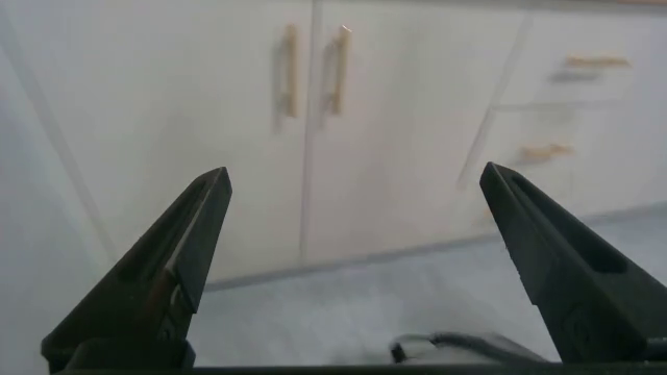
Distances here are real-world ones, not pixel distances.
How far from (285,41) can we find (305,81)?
0.236ft

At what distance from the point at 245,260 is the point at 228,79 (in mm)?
428

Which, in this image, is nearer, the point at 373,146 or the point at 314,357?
the point at 373,146

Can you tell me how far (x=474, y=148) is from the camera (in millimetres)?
780

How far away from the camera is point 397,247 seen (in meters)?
0.95

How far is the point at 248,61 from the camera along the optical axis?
502 millimetres

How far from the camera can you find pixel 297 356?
78.4 cm

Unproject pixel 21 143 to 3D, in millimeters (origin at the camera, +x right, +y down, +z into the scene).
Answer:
(-413, -64, 449)

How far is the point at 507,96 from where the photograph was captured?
27.85 inches

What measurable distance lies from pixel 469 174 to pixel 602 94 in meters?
0.37

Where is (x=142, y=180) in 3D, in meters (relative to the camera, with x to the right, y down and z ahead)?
(-0.320, -0.017, 0.574)

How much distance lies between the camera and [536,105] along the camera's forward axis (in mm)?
755

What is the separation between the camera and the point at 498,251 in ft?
3.70

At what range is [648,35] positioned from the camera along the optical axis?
2.386 ft

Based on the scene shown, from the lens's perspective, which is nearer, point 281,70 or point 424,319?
point 281,70

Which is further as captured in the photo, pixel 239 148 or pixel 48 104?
pixel 239 148

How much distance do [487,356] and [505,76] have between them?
535 mm

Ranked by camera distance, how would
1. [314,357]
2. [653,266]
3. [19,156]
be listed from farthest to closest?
[653,266]
[314,357]
[19,156]

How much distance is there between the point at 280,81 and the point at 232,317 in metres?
0.58

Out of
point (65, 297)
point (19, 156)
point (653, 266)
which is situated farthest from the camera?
point (653, 266)

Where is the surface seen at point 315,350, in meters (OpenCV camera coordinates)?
(-0.036, 0.379, 0.800)

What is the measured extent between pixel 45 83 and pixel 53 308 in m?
0.32

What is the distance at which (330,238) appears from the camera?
32.62 inches
